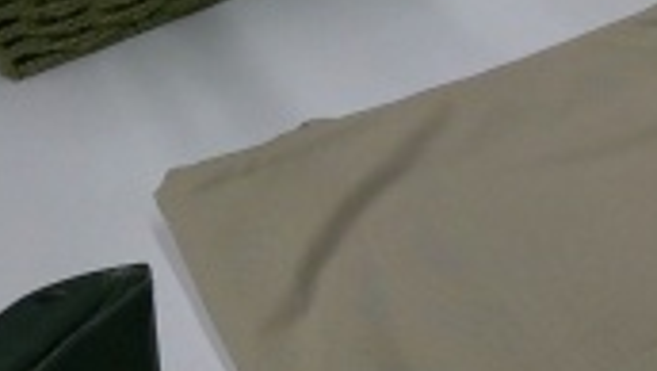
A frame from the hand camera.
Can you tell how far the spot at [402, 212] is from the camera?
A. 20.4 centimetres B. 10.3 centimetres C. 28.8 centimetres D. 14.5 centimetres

C

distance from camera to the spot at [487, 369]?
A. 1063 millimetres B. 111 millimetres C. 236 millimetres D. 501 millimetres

C

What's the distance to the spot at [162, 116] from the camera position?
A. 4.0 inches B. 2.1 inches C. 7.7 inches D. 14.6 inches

D

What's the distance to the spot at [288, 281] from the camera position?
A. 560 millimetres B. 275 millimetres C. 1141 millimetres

B

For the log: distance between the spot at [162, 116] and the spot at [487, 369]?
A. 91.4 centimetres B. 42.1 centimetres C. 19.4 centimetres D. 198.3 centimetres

C

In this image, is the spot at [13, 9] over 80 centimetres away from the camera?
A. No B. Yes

A

